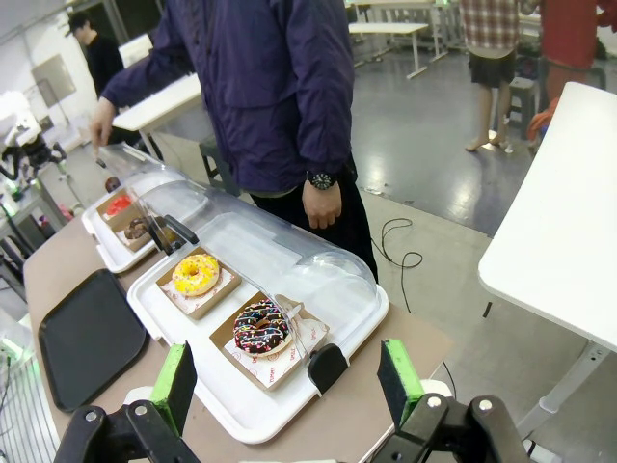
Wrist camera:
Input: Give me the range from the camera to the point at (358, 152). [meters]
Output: 2.69 m.
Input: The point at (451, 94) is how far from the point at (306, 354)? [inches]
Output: 137 in.
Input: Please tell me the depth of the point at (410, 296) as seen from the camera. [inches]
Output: 61 in.
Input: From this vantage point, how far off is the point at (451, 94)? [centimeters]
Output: 317 cm.
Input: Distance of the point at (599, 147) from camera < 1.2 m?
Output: Yes.
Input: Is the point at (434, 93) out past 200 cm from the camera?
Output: Yes.
